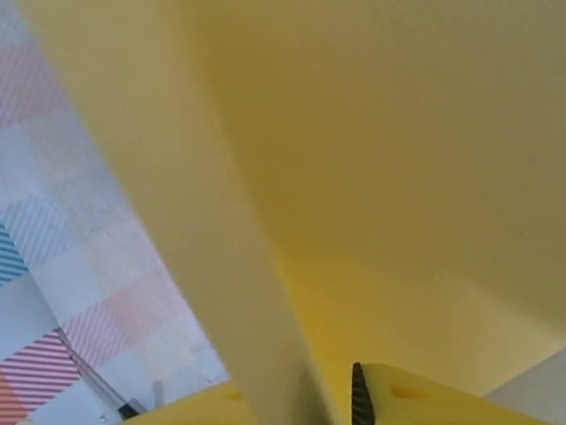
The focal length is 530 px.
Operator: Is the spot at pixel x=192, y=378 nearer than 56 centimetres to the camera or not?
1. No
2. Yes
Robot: 2
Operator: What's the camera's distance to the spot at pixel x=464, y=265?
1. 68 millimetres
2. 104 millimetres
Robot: 2
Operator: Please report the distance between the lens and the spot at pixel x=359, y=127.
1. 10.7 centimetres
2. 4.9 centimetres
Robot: 1
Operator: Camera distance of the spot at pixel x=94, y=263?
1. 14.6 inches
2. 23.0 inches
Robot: 1
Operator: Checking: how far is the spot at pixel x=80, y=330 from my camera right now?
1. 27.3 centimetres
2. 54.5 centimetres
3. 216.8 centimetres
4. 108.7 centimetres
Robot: 2
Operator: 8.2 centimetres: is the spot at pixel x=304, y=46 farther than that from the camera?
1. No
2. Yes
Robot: 2
